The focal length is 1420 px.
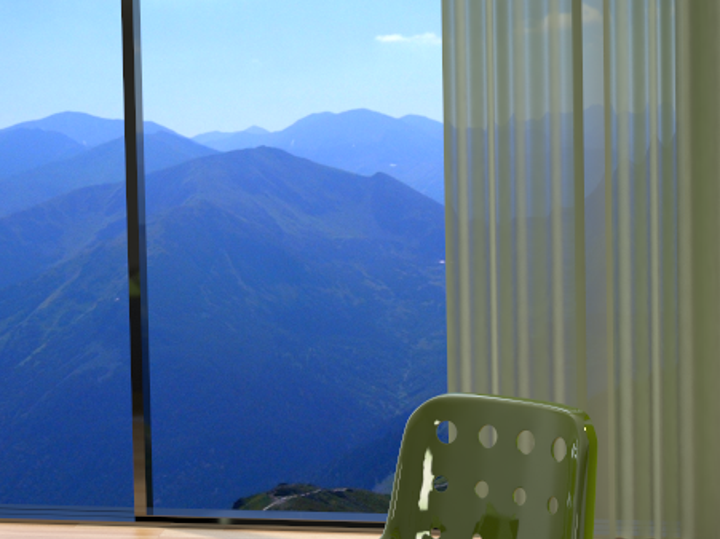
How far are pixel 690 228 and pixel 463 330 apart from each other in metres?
0.77

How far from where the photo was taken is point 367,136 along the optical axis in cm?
1098

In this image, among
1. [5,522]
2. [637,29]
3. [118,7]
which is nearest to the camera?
[637,29]

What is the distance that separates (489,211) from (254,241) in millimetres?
6529

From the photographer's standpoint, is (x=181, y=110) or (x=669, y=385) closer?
(x=669, y=385)

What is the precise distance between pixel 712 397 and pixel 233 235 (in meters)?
6.79

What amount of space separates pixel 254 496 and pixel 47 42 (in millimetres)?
3928

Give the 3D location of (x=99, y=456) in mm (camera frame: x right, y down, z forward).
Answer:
(-2055, 1488, 11080)

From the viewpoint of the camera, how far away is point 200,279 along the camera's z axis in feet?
36.3

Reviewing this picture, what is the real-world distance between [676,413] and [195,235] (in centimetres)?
684

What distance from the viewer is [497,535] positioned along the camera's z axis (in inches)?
112

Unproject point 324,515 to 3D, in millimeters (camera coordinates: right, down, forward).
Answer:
(-125, 858, 4968)

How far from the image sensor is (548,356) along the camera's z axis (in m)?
4.67

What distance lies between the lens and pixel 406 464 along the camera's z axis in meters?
2.96

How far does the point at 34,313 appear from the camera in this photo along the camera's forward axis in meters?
10.9

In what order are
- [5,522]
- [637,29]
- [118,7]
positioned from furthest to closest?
[118,7] > [5,522] > [637,29]

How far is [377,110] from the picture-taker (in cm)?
1096

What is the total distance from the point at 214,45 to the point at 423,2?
5.36 ft

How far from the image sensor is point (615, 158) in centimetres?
462

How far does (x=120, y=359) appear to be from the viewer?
36.3 ft

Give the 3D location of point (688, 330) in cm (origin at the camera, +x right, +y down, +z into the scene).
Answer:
(102, 19, 460)

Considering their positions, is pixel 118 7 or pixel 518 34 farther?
pixel 118 7

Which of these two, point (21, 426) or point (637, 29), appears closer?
point (637, 29)
